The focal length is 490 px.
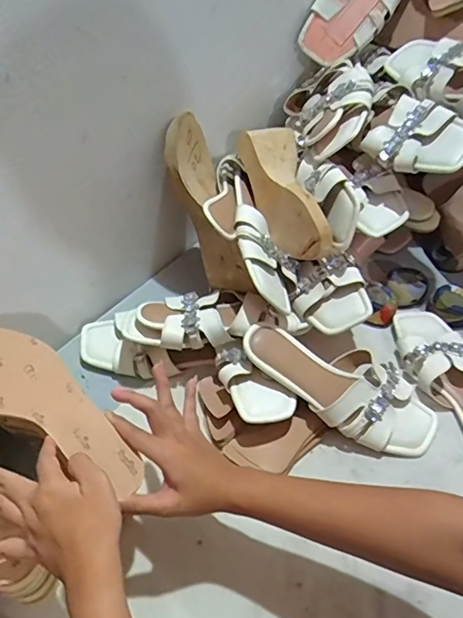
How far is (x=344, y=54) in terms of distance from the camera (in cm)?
67.1

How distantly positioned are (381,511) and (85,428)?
26.8 cm

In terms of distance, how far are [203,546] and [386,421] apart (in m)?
0.247

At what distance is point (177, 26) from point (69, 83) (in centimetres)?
15.1

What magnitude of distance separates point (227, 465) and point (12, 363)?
0.241 m

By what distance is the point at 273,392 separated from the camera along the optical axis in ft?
1.892

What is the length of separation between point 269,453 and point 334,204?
308mm

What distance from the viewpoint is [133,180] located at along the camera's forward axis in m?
0.616

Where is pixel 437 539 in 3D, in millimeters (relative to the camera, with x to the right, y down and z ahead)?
(147, 165, 347)

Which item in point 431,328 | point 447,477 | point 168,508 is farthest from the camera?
point 431,328

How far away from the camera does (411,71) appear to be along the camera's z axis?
0.654m

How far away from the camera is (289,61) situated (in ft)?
2.285

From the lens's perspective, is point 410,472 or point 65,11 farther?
point 410,472

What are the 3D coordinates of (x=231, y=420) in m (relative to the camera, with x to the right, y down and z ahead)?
(0.000, 0.134, 0.581)

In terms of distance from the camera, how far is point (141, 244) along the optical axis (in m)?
0.694

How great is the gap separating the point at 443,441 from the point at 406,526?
23.1cm

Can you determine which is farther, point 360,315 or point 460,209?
point 460,209

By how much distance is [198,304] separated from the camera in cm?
60.9

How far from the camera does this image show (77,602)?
334 millimetres

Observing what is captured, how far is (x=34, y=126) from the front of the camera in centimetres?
46.6

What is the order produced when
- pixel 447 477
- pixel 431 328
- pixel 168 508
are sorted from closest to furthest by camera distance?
pixel 168 508, pixel 447 477, pixel 431 328

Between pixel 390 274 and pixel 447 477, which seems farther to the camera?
pixel 390 274

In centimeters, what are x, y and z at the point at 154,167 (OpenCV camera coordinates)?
(-10.0, -18.3, 62.8)
